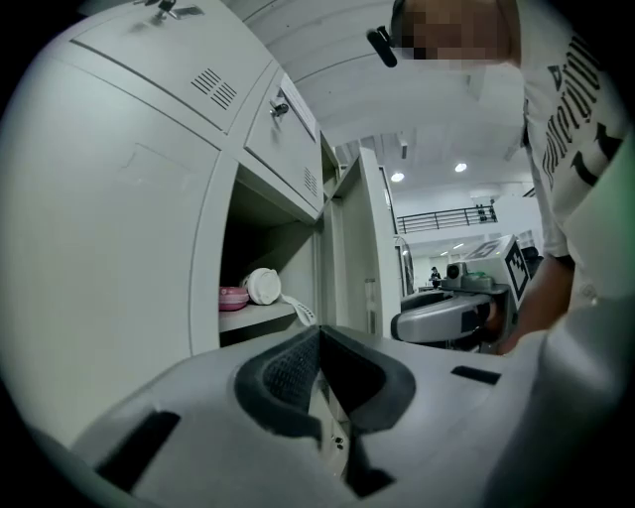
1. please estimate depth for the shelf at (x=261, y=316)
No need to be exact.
10 inches
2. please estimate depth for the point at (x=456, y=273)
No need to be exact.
6 inches
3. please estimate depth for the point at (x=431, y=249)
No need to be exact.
217 inches
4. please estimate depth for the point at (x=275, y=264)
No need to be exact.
18 inches
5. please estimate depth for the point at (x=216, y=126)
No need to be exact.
5 inches
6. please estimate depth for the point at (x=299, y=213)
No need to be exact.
13 inches
